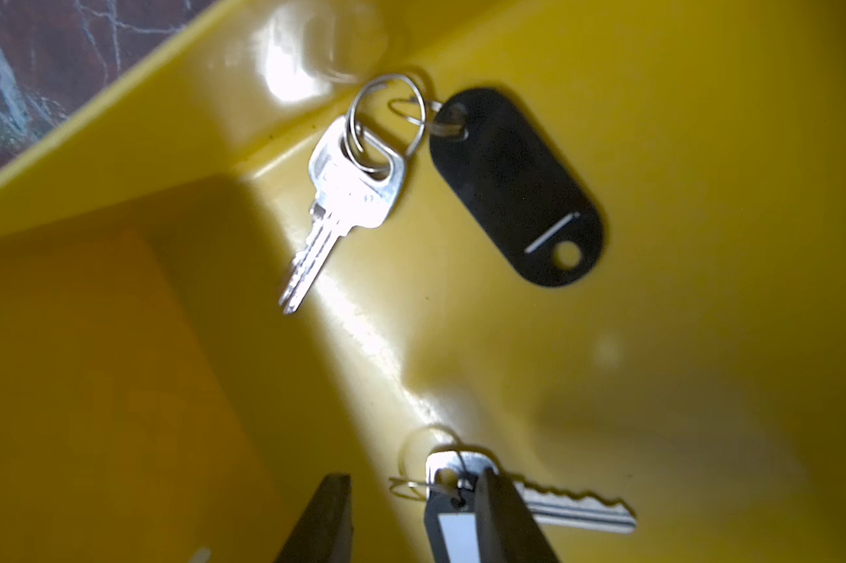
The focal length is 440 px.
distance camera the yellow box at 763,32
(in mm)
89 mm.
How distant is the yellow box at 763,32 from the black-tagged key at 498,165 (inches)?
2.3 in.
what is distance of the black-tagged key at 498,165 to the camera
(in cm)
10.3 cm.
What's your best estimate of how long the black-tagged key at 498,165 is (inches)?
2.0 in.
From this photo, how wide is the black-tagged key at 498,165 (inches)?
0.9 in.
